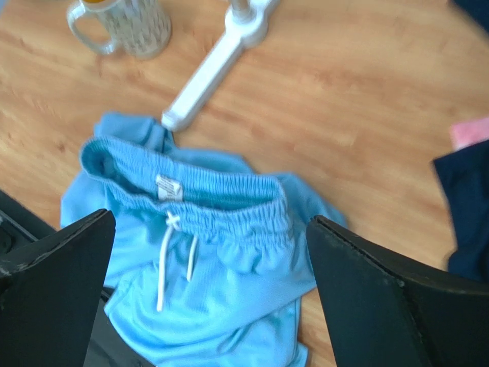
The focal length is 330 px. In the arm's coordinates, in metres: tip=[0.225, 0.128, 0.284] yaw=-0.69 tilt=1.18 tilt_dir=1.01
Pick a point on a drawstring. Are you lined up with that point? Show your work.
Drawstring: pixel (172, 219)
Going straight down, the gripper lands at: (269, 250)
Gap right in the image ≈ -0.115 m
Gap up in the image ≈ 0.041 m
Image right, in the arm's axes = (cos(yaw), sin(yaw)) = (cos(-0.69), sin(-0.69)) = (0.771, -0.637)
Image up, in the arm's axes = (-sin(yaw), cos(yaw)) = (0.637, 0.771)
Move = gap right × image right + gap up × image up = -0.115 × (0.771, -0.637) + 0.041 × (0.637, 0.771) = (-0.063, 0.105) m
Goal = tip + move = (0.225, 0.128) + (-0.063, 0.105) = (0.162, 0.233) m
Length of the move = √((-0.063)² + 0.105²) = 0.122 m
Lined up (within 0.02 m)? 0.122 ≥ 0.02, so no
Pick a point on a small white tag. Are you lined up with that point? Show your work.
Small white tag: pixel (170, 189)
Going straight down, the gripper lands at: (269, 250)
Gap right in the image ≈ -0.116 m
Gap up in the image ≈ 0.076 m
Image right, in the arm's axes = (cos(yaw), sin(yaw)) = (cos(-0.69), sin(-0.69)) = (0.771, -0.637)
Image up, in the arm's axes = (-sin(yaw), cos(yaw)) = (0.637, 0.771)
Move = gap right × image right + gap up × image up = -0.116 × (0.771, -0.637) + 0.076 × (0.637, 0.771) = (-0.041, 0.132) m
Goal = tip + move = (0.225, 0.128) + (-0.041, 0.132) = (0.184, 0.260) m
Length of the move = √((-0.041)² + 0.132²) = 0.138 m
Lined up (within 0.02 m)? 0.138 ≥ 0.02, so no
